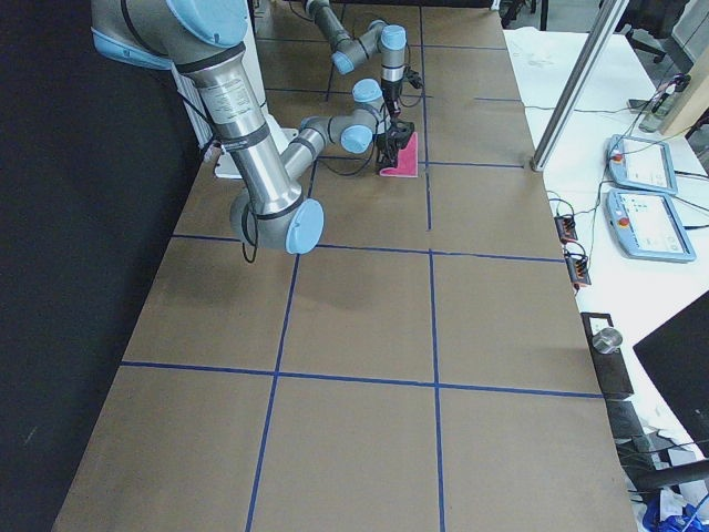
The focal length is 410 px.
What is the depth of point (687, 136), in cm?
169.4
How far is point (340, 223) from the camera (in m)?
1.304
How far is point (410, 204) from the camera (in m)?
1.354
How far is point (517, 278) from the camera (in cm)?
118.8
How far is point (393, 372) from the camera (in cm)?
102.5
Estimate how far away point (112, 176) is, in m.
1.069
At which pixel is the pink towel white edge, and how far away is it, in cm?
(408, 166), 144.6 cm
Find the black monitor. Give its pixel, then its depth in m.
(676, 356), 0.882 m
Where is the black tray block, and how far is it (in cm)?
(610, 370), 106.6 cm
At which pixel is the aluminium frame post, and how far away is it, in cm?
(605, 20), 102.5 cm
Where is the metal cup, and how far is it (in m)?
(605, 340), 1.081 m
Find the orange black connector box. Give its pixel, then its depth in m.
(565, 224), 1.380 m
